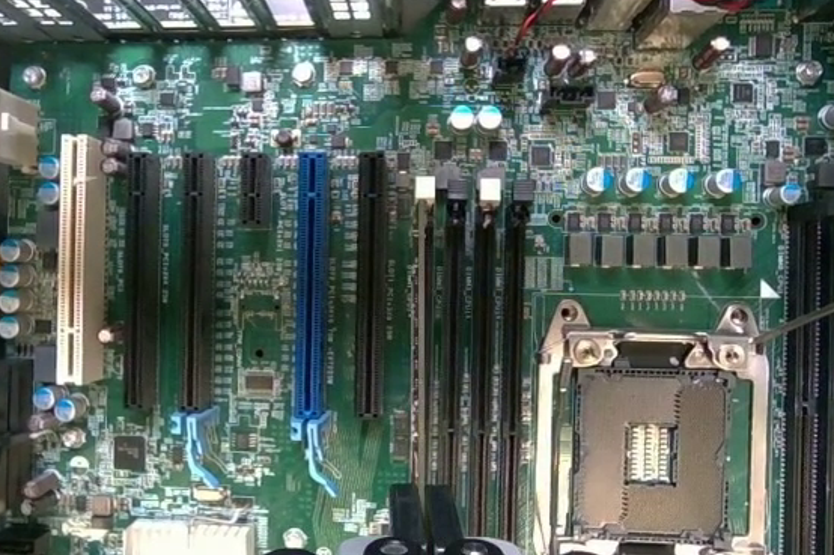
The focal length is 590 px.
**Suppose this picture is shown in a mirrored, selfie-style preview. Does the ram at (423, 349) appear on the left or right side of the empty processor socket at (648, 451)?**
right

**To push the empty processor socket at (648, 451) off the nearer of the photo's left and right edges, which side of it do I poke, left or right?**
left

